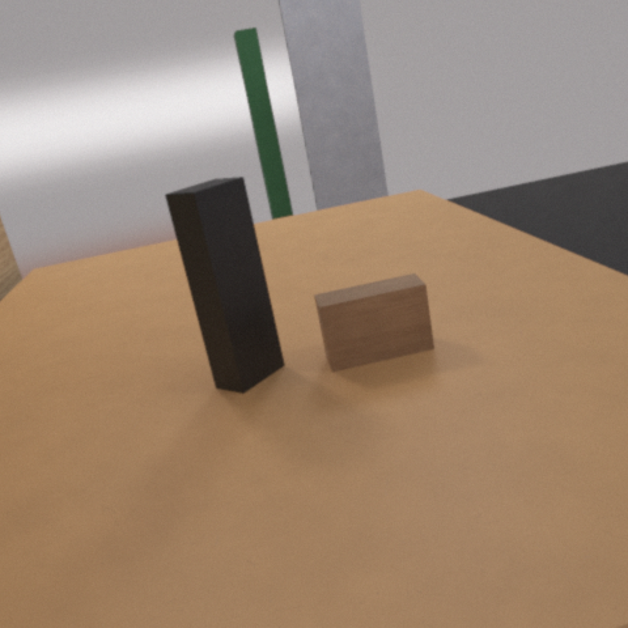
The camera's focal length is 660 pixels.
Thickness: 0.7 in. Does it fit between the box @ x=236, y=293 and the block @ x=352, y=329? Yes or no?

yes

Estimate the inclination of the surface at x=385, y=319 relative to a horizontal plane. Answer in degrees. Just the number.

90

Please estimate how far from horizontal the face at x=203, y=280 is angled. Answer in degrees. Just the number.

90

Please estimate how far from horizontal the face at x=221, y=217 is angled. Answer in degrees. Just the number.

90

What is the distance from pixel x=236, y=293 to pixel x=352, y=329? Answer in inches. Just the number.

4.0

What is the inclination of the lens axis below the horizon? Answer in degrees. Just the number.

19

